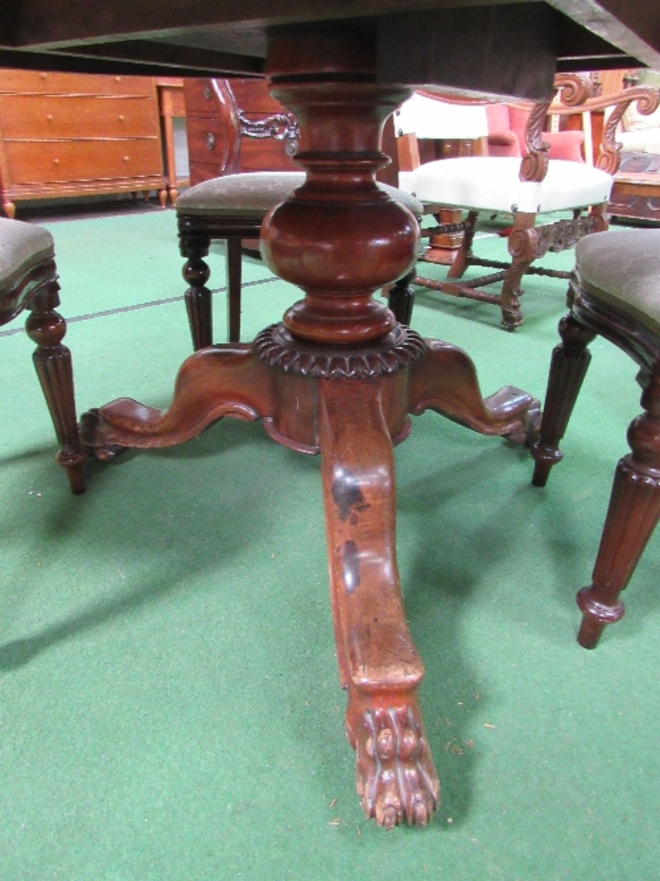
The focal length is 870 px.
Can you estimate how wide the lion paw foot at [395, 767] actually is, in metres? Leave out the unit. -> 0.074
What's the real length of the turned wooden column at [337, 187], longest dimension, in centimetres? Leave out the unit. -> 37.9
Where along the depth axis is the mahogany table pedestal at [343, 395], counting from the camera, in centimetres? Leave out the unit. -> 107.9
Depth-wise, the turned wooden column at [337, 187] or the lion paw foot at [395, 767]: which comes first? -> lion paw foot
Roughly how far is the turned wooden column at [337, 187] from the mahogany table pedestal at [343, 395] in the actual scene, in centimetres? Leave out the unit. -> 24.9
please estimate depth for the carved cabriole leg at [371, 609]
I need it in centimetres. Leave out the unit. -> 90.9
